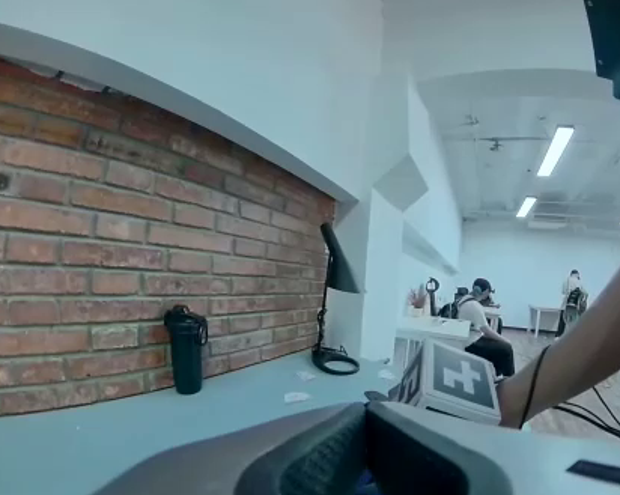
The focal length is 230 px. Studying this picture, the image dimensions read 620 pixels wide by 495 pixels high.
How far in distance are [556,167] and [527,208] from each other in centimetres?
165.8

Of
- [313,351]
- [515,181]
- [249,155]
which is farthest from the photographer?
[515,181]

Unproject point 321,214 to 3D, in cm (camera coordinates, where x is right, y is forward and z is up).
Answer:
(4.7, 101.8, 14.7)

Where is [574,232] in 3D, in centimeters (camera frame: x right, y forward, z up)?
(666.2, 348.6, 76.2)

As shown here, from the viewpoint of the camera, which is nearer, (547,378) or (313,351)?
(547,378)

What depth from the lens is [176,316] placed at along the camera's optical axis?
50.7cm

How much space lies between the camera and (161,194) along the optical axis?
0.548 metres

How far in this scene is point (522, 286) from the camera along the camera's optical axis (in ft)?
13.265

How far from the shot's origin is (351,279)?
73.9cm

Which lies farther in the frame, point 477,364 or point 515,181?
point 515,181

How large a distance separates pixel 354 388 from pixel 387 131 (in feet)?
3.599

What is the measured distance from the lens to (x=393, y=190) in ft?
3.576

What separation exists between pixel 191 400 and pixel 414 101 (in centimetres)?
152.6

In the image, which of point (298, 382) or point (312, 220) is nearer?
point (298, 382)

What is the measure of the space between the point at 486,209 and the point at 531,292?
2477mm

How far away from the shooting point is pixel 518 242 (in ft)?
14.091

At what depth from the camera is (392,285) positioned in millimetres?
1155

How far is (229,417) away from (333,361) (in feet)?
1.494

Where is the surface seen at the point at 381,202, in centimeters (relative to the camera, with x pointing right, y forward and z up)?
(34.2, 108.1, 23.0)

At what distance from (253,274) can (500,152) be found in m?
4.119

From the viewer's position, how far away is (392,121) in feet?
3.316

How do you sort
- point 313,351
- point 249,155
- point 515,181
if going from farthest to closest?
point 515,181 → point 313,351 → point 249,155

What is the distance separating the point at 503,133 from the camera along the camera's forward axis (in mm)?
2400
